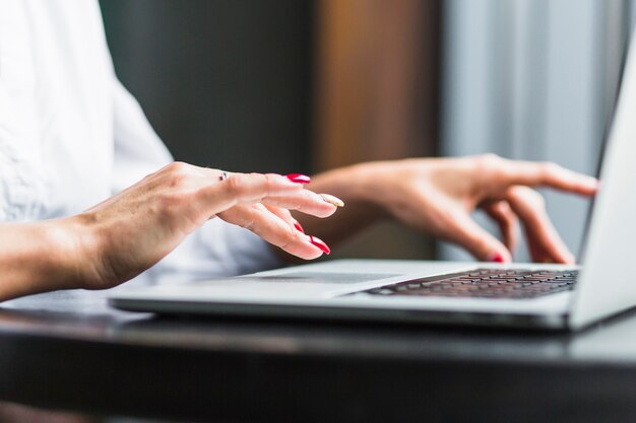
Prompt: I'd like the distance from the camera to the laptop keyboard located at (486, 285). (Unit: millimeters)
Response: 635

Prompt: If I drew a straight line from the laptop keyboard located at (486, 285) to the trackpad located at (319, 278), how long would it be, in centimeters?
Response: 10.1

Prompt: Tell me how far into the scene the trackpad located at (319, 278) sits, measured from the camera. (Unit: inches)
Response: 27.3

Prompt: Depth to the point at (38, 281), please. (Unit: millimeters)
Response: 666

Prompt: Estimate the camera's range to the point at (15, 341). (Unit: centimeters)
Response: 57.0

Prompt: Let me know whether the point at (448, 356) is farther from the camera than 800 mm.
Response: Nope

